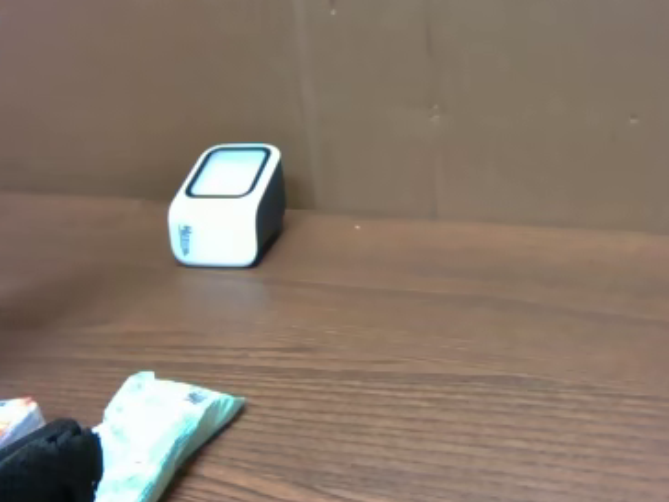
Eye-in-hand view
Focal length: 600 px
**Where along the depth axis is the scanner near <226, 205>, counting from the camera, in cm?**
57.7 cm

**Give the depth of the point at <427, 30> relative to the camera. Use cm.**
57.2 cm

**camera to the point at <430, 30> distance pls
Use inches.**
22.5 in

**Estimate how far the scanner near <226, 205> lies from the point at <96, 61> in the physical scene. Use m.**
0.324 m

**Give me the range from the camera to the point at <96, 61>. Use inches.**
29.9 in

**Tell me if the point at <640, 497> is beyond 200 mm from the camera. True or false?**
True

